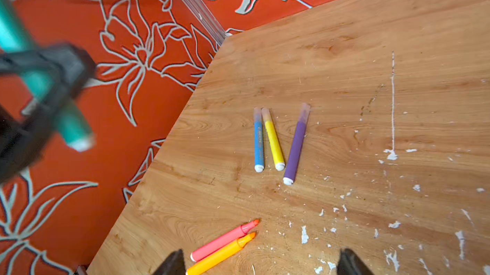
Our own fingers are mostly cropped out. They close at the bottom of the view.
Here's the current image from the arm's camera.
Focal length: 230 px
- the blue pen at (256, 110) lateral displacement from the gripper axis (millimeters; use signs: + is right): -5
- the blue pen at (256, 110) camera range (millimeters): 464
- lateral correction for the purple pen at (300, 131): right
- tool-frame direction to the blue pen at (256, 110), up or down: down
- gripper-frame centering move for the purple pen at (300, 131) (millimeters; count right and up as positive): 66, -83
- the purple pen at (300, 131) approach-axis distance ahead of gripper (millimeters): 267
